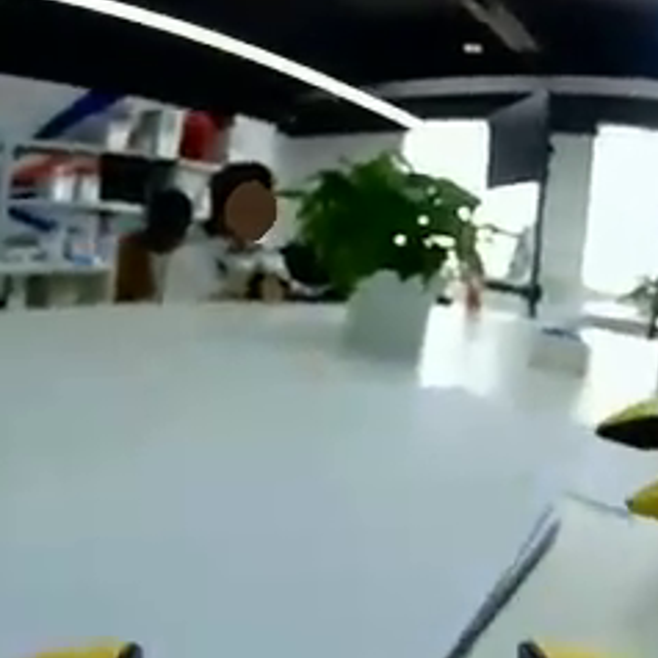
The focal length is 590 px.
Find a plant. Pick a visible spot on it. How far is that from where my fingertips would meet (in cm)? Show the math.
Where the fingertips would meet: pixel (313, 628), depth ≈ 12.4 cm
Plant: pixel (380, 214), depth ≈ 87.5 cm
Forward = object depth - fingertip depth = 87.5 - 12.4 = 75.1 cm
Right of the fingertips ≈ 8.8 cm
Down from the fingertips ≈ -34.3 cm
Distance = sqrt(forward^2 + right^2 + down^2) = sqrt(75.1^2 + 8.8^2 + (-34.3)^2) = 83.0 cm
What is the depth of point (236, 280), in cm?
183.9
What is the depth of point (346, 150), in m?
6.163
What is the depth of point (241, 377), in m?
0.653
